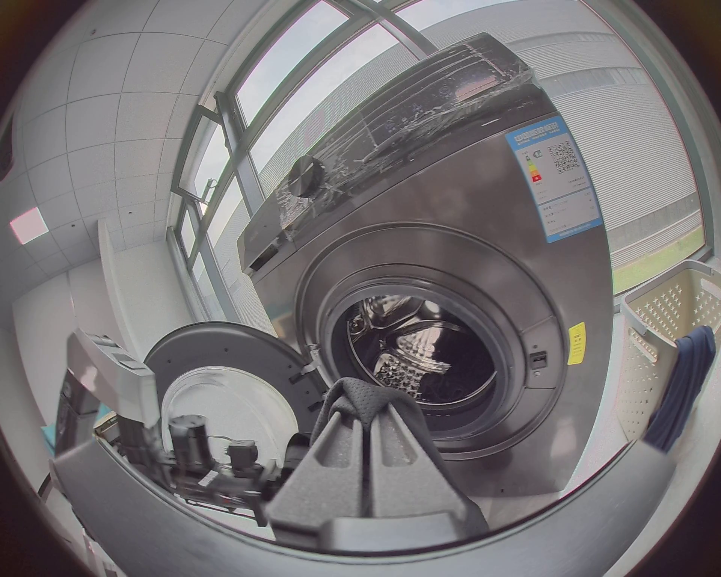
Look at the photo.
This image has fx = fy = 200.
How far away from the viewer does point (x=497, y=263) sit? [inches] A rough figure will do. about 7in
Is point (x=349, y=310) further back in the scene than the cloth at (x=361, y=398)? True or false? true
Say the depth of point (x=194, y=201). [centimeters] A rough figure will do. about 212cm
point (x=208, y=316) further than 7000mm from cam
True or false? false
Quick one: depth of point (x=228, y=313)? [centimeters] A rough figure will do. about 228cm
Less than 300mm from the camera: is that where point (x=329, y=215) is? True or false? true
